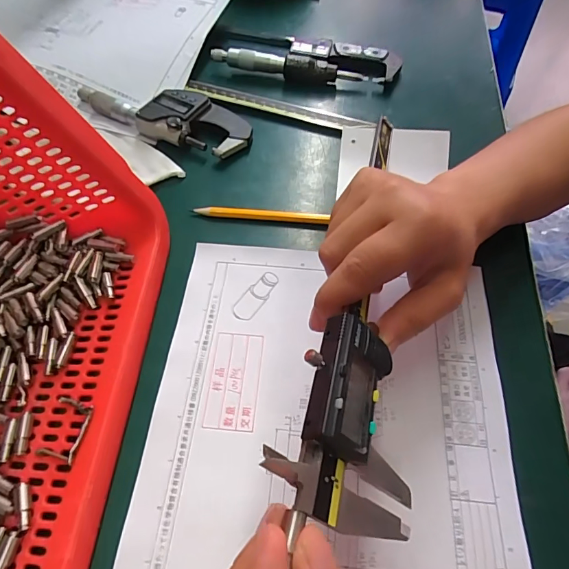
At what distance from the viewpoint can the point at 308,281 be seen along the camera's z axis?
11.42 inches

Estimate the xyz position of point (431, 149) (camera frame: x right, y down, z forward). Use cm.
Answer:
(12.3, -11.3, 33.6)

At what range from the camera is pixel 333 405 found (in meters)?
0.159

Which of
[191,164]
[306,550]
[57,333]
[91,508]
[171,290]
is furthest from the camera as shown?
[191,164]

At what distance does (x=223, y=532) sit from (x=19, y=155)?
24.4cm

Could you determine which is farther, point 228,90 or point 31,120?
point 228,90

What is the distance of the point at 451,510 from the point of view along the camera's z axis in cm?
22.2

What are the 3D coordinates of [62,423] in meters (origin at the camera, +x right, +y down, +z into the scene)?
(-0.128, 0.080, 0.240)

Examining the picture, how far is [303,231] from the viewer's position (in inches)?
12.32

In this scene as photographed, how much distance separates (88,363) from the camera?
0.255 m

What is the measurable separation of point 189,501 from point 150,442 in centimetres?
4.0

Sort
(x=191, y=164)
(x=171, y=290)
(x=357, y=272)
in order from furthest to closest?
(x=191, y=164)
(x=171, y=290)
(x=357, y=272)

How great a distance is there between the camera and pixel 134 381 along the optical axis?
9.96 inches

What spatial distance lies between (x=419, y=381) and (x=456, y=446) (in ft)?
0.134

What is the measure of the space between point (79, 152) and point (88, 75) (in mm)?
185

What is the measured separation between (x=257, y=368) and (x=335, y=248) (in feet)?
0.342

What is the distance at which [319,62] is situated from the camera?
0.376m

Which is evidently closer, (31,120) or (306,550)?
(306,550)

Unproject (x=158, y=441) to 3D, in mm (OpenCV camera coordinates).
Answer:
(-74, 92, 244)

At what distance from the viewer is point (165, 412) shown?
9.86 inches

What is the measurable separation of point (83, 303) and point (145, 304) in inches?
1.57

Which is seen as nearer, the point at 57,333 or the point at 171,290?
the point at 57,333

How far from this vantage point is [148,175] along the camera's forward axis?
333mm
